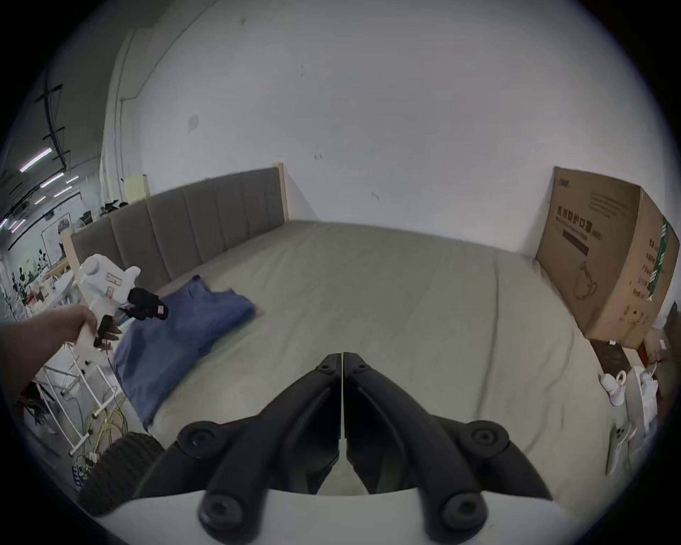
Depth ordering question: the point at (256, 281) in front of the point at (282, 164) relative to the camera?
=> Yes
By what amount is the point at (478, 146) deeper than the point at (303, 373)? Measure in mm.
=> About 323 millimeters
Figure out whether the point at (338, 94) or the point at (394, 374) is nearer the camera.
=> The point at (394, 374)
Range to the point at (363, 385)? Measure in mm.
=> About 75 millimeters
